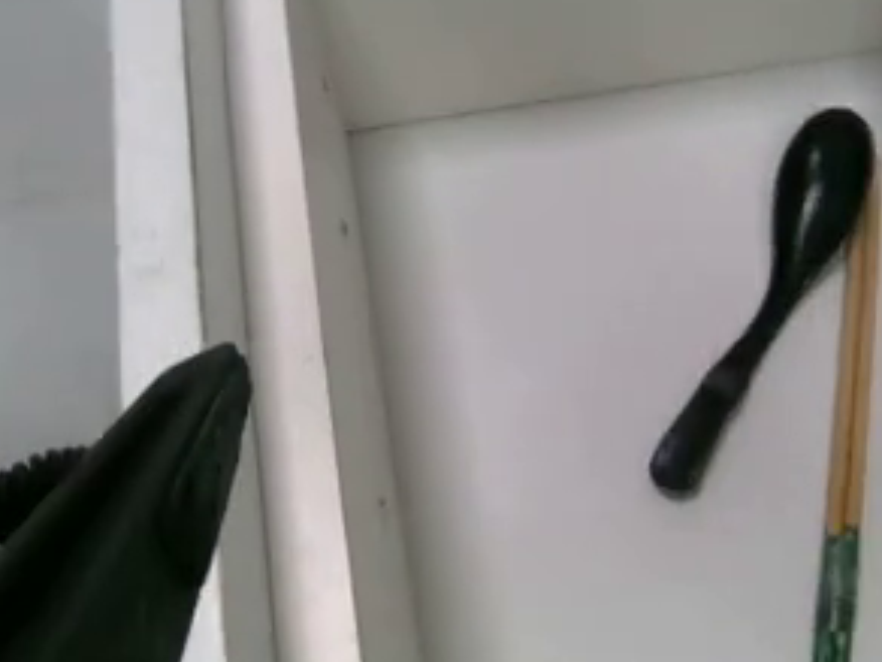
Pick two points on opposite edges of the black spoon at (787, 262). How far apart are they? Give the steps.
True size ≈ 16.9 cm
Endpoints: (686, 493), (853, 114)
Size in pixels = √((853 - 686)² + (493 - 114)²) = 414 px
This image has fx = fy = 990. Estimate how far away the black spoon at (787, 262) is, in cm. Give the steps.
Depth = focal length × true size / size in pixels = 990 × 16.9 / 414 = 40.4 cm
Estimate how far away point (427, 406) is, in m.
0.392
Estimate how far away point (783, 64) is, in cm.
43.5
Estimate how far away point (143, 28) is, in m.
0.212
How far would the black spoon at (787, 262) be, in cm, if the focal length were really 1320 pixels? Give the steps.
Depth = focal length × true size / size in pixels = 1320 × 16.9 / 414 = 53.9 cm
